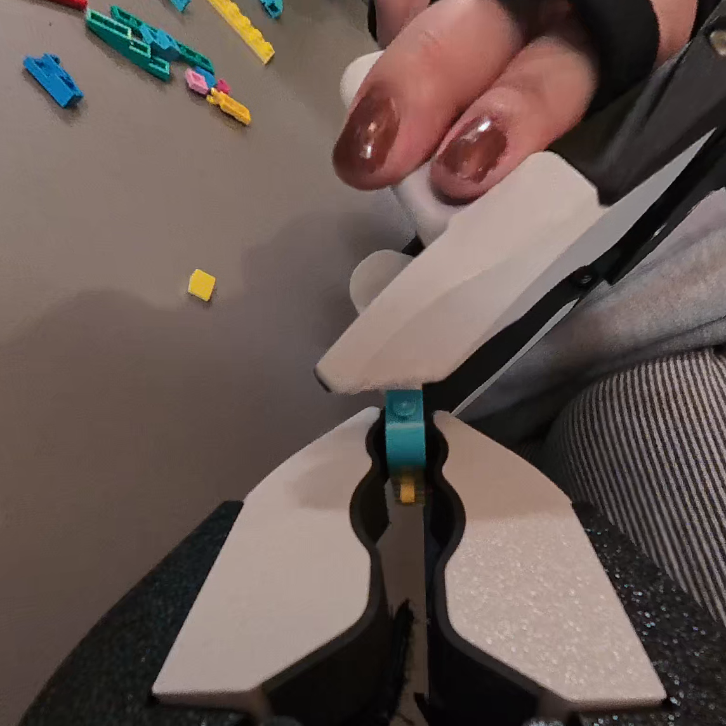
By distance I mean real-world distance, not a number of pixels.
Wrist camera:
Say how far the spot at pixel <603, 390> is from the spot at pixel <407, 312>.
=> 9.1in
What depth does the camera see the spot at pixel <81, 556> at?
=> 5.3in
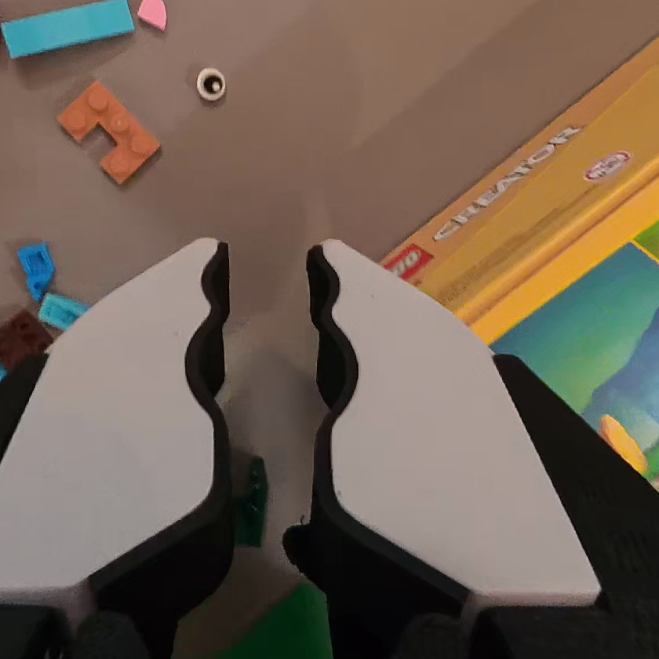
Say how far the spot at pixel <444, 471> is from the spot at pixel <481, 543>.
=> 0.4in
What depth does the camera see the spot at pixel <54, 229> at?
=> 7.0in
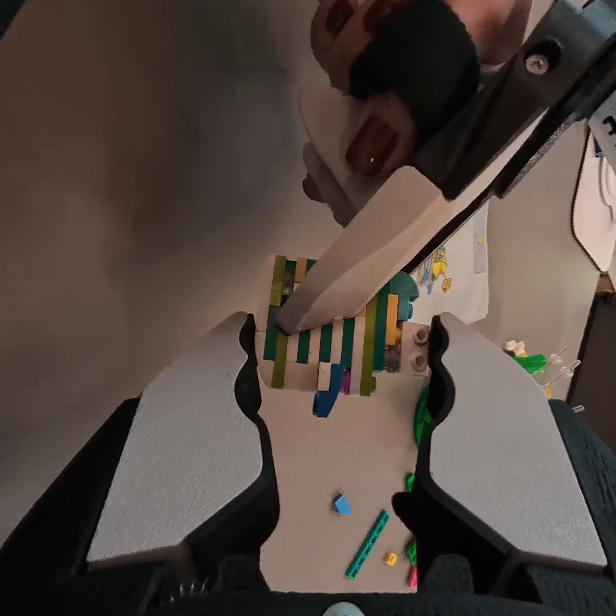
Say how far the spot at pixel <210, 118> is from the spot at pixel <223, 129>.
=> 0.3in
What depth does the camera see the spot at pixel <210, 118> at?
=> 7.3in
